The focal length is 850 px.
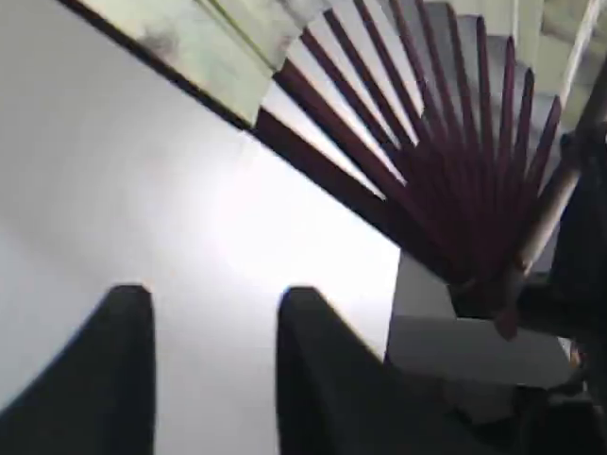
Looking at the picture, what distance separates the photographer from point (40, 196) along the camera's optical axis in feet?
1.241

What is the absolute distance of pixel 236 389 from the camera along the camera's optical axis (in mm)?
537

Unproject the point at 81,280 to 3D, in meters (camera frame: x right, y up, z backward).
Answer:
(-0.107, -0.026, -0.405)

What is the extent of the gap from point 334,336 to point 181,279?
0.385 m

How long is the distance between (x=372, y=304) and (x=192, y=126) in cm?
30.2

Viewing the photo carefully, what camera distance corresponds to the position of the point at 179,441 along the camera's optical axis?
48.3 centimetres

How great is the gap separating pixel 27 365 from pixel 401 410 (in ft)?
1.049

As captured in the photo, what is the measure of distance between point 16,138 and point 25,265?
5.7cm

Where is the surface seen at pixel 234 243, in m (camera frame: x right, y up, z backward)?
(-0.043, -0.010, -0.533)

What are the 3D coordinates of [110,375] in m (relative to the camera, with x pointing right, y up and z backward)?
(-0.020, -0.016, -0.091)

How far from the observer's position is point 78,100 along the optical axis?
39.8cm

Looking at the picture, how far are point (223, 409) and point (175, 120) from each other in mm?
178

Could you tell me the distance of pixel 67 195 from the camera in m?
0.394

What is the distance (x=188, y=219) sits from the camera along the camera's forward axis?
1.595ft

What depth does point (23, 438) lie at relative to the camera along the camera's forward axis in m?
0.077

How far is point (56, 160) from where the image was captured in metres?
0.386

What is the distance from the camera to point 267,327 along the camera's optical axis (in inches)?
22.51

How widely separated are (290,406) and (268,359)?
467 millimetres

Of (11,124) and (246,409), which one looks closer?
(11,124)

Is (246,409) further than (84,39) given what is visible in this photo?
Yes
